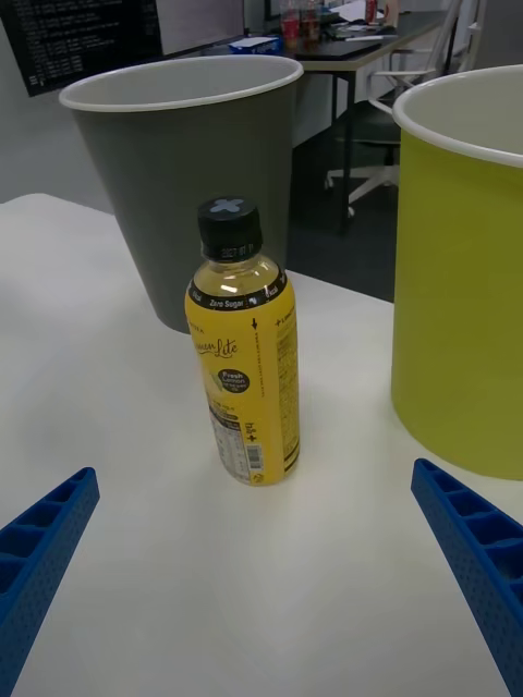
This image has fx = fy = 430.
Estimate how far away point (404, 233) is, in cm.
26.3
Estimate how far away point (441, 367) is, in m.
0.28
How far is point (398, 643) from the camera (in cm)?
24.3
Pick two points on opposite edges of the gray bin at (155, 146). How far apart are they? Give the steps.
Physical size: about 16.9 cm
Edges: (116, 213), (291, 134)
Size in pixels = sqrt((291 - 116)^2 + (213 - 134)^2) = 192 px
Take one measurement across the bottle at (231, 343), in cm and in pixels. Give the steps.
Physical size: about 5.7 cm
Edges: (197, 352), (296, 329)
Size in pixels = sqrt((296 - 197)^2 + (352 - 329)^2) = 102 px
